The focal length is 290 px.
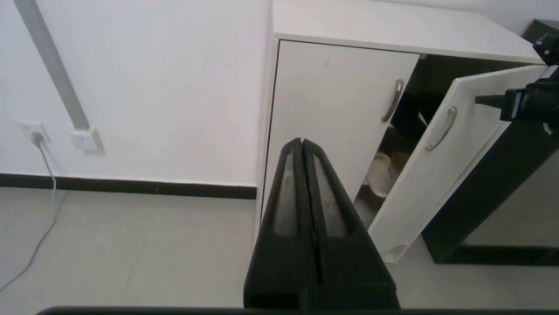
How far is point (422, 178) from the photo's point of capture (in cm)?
51.9

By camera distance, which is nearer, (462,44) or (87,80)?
(462,44)

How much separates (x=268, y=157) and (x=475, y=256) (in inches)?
30.04

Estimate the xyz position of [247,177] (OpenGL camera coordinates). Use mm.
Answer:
(-93, -53, -894)

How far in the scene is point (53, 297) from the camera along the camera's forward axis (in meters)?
0.697

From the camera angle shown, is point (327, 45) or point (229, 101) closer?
point (327, 45)

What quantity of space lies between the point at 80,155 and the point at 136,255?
328 millimetres

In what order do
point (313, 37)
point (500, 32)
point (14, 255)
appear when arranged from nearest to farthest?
1. point (313, 37)
2. point (500, 32)
3. point (14, 255)

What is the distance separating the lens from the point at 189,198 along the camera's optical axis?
92.7 centimetres

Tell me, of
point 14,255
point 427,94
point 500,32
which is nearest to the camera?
point 500,32

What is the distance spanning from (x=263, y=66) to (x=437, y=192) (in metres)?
0.462

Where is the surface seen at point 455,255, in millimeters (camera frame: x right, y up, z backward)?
(527, -280, -835)

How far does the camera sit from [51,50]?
0.601 meters

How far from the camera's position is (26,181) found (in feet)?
2.882

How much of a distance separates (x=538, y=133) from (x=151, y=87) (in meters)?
0.827

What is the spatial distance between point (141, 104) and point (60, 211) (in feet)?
1.494

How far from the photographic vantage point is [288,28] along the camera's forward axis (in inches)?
15.06

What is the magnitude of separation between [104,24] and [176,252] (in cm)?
58.7

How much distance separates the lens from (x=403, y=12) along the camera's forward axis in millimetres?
509

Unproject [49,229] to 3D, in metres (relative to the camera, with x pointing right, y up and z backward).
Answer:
(-0.655, -0.200, -0.815)

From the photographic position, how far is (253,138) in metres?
0.788

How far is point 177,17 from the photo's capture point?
1.888ft

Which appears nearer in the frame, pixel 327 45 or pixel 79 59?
pixel 327 45
